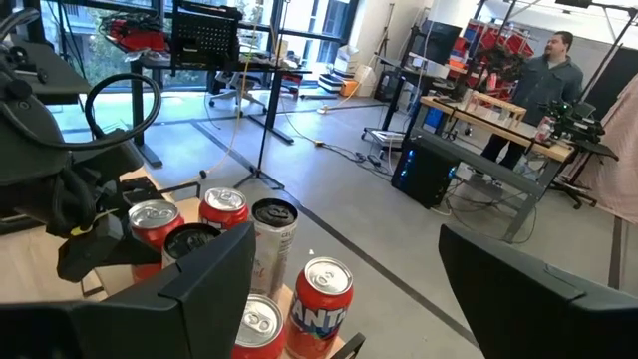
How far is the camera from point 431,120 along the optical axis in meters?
3.452

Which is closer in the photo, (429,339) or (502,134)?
(429,339)

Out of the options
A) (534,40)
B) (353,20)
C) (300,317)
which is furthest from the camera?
(353,20)

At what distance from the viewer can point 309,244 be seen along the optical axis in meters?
2.140

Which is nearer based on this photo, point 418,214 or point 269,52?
point 418,214

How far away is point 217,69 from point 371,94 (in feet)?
13.899

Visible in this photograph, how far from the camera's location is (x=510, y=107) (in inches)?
105.07

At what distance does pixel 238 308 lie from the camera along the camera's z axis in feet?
0.292

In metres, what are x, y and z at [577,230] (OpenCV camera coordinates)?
(2.642, 0.544, 3.340)

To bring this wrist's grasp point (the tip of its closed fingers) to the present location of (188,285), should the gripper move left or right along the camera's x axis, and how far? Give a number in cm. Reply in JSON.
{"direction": "left", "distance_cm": 3.8}

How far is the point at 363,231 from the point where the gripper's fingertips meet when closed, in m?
2.359

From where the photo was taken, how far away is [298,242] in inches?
83.97

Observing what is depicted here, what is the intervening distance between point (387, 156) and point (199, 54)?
2.248 m

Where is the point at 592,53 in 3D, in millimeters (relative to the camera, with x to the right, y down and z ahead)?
(2819, -1325, 3365)

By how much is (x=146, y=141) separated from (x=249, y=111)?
4.465 ft

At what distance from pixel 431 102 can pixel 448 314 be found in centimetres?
190.5

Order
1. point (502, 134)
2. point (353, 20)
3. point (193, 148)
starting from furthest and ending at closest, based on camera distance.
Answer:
1. point (353, 20)
2. point (193, 148)
3. point (502, 134)

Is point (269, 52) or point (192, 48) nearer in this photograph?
point (192, 48)

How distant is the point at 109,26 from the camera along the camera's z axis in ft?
7.833

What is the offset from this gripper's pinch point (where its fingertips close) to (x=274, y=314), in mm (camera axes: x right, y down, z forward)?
(-57, 106, 186)

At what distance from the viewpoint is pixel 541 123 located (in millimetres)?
2659

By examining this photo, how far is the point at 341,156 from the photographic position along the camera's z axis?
11.586 feet

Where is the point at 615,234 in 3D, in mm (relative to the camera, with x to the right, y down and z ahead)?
(3149, 607, 3462)

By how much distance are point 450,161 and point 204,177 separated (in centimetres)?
203.9

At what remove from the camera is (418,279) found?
6.884ft

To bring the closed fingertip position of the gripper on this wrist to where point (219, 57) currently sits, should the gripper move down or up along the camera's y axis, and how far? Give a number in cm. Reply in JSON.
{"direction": "up", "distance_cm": 92.5}

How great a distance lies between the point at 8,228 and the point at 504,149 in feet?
11.392
